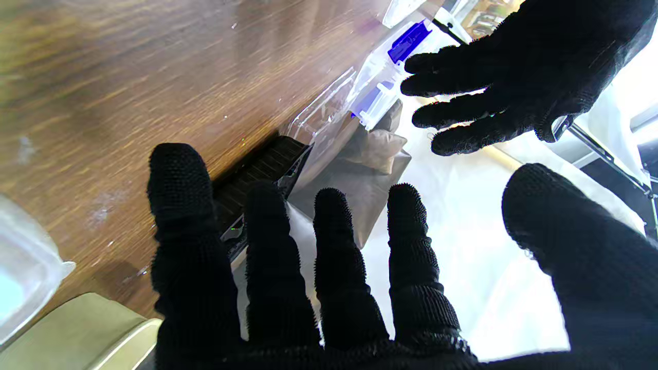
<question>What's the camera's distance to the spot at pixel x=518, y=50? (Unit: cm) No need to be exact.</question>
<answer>22cm</answer>
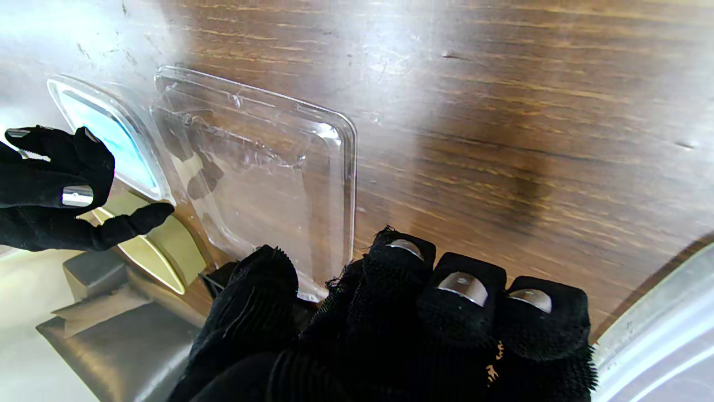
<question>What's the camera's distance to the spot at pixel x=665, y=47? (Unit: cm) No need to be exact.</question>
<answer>8cm</answer>
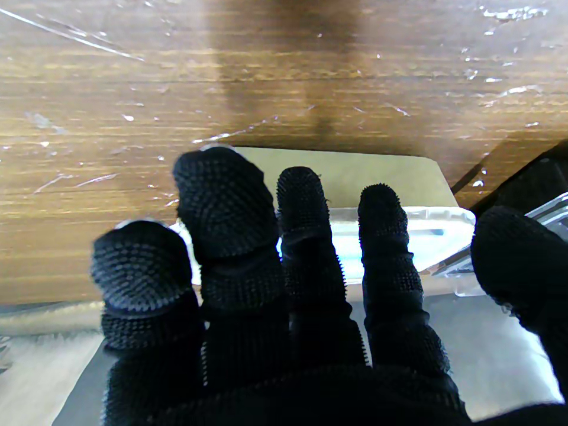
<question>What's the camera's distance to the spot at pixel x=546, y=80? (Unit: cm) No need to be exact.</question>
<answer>12cm</answer>
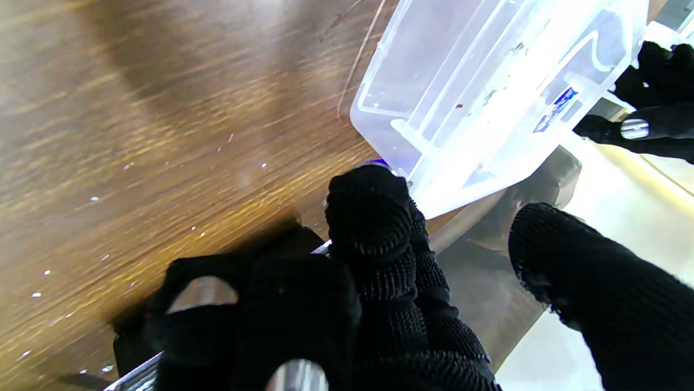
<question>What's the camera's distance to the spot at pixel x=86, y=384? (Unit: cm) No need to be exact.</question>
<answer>20cm</answer>
